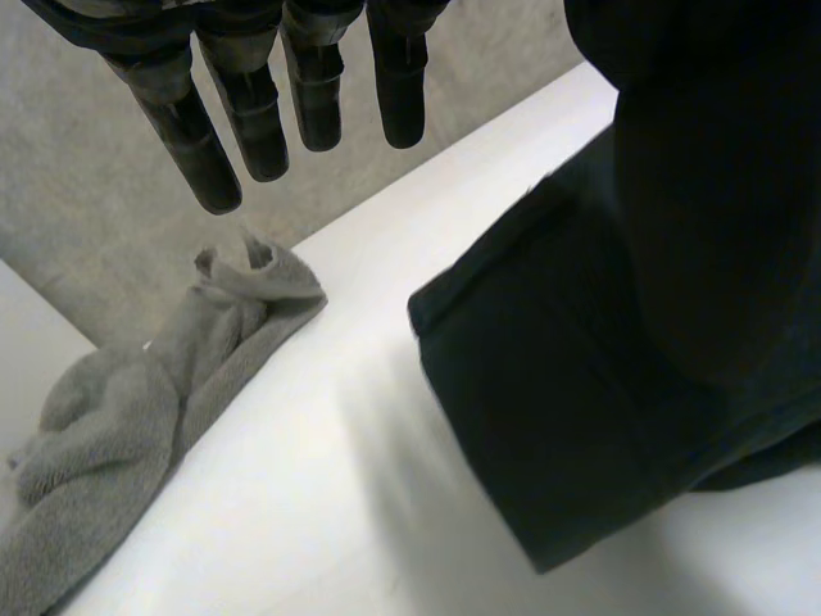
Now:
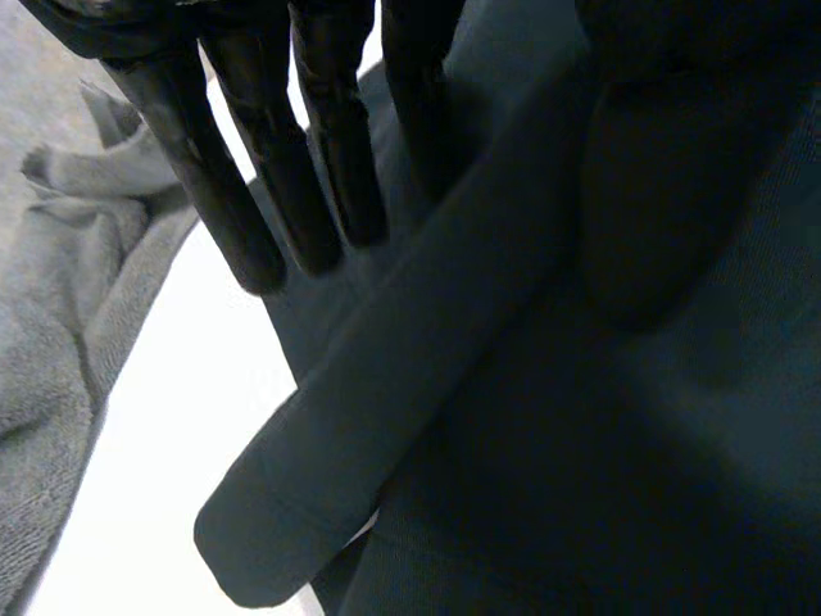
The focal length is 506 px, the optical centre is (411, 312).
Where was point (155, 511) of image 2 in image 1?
[174, 565]
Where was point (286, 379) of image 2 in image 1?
[296, 495]
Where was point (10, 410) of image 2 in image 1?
[116, 448]
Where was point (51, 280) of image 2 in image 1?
[182, 349]
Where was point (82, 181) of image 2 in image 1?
[227, 282]
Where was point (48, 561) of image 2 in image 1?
[98, 572]
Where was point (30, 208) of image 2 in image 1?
[192, 288]
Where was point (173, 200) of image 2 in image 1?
[286, 310]
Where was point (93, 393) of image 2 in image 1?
[176, 448]
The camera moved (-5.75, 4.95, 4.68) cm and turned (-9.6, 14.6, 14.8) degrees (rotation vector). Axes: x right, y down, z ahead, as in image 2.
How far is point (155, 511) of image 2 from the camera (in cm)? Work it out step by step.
Same point in image 1: (174, 565)
Lens distortion: small
Corrected for the turn = (174, 565) rotated by (9.6, -14.6, -14.8) degrees = (94, 565)
Parallax in x = 94 - 155 = -61 px
Pixels from centre = 94 - 411 = -317 px
Depth = (focal length * move right - pixels from centre * move ahead) / parallax = (506 * (-5.75) - (-317) * 4.68) / (-61) = (-2909.5 - (-1483.56)) / (-61) = -1425.94 / (-61) = 23.4 cm
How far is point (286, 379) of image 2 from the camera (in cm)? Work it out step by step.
Same point in image 1: (296, 495)
Lens distortion: small
Corrected for the turn = (296, 495) rotated by (9.6, -14.6, -14.8) degrees = (204, 456)
Parallax in x = 204 - 286 = -82 px
Pixels from centre = 204 - 411 = -207 px
Depth = (focal length * move right - pixels from centre * move ahead) / parallax = (506 * (-5.75) - (-207) * 4.68) / (-82) = (-2909.5 - (-968.76)) / (-82) = -1940.74 / (-82) = 23.7 cm
